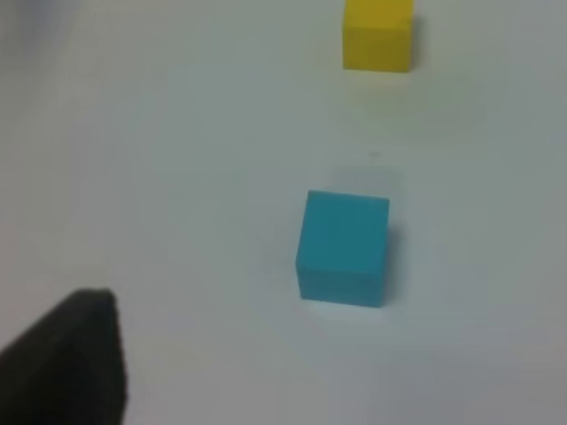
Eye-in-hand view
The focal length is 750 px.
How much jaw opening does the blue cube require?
That'd be about 4.0 cm.
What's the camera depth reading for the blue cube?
The blue cube sits about 34.1 cm away.
